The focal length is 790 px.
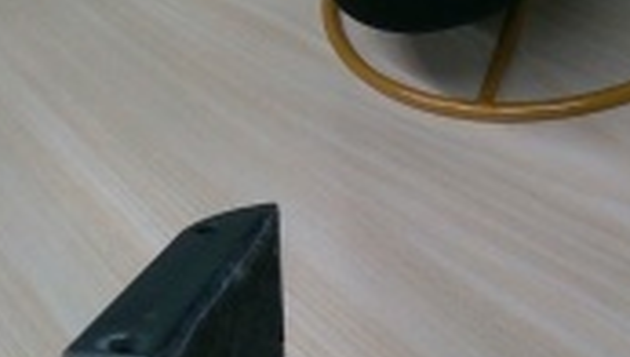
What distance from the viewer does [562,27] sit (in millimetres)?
251

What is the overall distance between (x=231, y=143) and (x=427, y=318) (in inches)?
3.84

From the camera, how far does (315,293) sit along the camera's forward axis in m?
0.212

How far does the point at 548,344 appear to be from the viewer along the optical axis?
0.180 meters

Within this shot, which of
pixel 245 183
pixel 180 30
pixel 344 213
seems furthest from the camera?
pixel 180 30

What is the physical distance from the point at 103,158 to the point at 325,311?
10.8 cm

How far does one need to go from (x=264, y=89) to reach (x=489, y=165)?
3.53 inches

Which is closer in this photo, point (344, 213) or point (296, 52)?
point (344, 213)

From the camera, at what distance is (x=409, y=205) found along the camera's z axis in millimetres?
222

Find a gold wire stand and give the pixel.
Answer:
(558, 34)

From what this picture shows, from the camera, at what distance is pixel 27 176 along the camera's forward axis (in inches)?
11.14

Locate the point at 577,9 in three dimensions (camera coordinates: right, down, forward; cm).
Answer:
(8.7, -5.7, 25.5)

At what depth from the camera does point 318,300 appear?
21.1 cm

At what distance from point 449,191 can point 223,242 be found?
13.9 cm

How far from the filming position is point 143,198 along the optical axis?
25.9 centimetres

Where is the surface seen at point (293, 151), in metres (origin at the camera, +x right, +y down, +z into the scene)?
(-0.006, -0.008, 0.252)

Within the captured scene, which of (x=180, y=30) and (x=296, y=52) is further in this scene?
(x=180, y=30)

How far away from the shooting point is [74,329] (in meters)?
0.230
